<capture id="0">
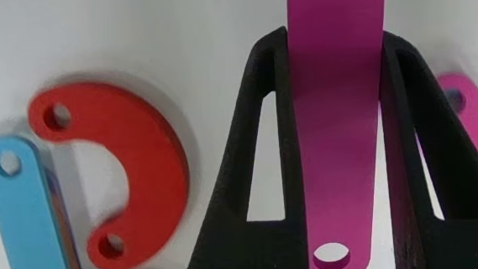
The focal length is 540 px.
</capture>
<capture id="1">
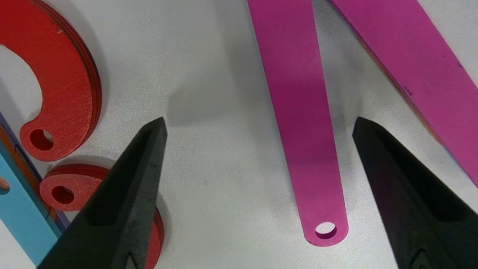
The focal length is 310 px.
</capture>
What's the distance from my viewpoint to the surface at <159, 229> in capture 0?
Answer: The surface at <159, 229> in capture 0 appears at a camera distance of 20.1cm.
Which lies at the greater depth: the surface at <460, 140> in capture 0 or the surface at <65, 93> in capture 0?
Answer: Comparing the surface at <65, 93> in capture 0 and the surface at <460, 140> in capture 0, the more distant object is the surface at <65, 93> in capture 0.
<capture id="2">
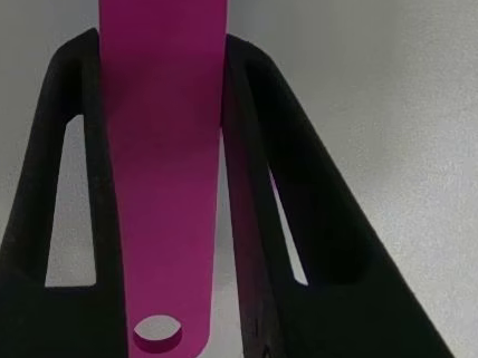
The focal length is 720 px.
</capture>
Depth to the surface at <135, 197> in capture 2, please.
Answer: The distance from the camera to the surface at <135, 197> in capture 2 is 12.3cm.
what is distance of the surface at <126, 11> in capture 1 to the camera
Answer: Measured from the camera, the surface at <126, 11> in capture 1 is 11.3cm away.
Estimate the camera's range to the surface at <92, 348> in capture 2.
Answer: Relative to the camera, the surface at <92, 348> in capture 2 sits at a depth of 7.4cm.
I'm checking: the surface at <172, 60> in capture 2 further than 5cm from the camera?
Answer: yes
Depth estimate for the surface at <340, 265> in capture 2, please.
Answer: Relative to the camera, the surface at <340, 265> in capture 2 sits at a depth of 9.4cm.
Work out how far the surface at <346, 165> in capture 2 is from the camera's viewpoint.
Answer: From the look of it, the surface at <346, 165> in capture 2 is 14.7cm from the camera.
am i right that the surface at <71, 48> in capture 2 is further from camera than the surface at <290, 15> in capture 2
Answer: no
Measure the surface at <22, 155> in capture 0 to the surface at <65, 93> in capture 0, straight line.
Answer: The Euclidean distance from the surface at <22, 155> in capture 0 to the surface at <65, 93> in capture 0 measures 2.6cm.
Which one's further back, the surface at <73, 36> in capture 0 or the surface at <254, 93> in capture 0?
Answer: Of the surface at <73, 36> in capture 0 and the surface at <254, 93> in capture 0, the more distant from the viewpoint is the surface at <73, 36> in capture 0.
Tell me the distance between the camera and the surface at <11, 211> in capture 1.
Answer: The z-distance from the camera to the surface at <11, 211> in capture 1 is 13.5cm.
